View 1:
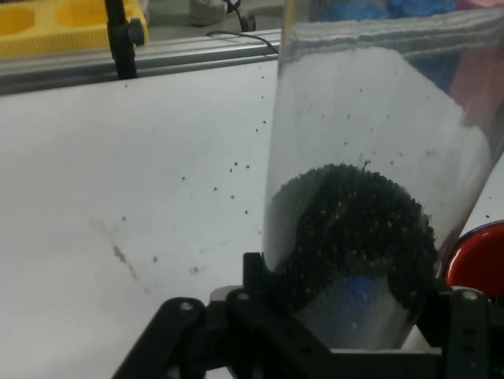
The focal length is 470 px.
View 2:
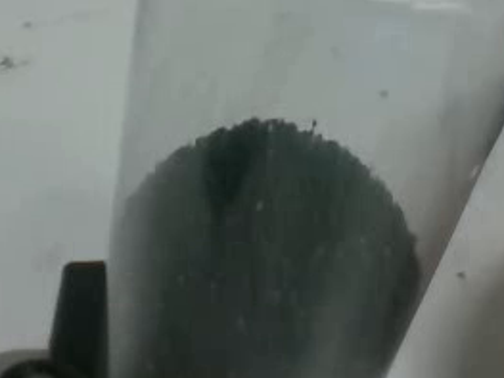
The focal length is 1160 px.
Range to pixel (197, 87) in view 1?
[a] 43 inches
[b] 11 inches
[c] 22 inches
c
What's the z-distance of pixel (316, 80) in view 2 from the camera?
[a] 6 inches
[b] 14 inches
a
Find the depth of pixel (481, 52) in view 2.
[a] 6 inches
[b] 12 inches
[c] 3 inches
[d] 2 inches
a
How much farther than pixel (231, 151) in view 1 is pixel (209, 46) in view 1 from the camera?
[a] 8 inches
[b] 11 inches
b
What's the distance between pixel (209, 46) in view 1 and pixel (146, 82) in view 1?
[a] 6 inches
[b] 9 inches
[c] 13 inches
b
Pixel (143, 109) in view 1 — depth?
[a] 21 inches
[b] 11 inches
a
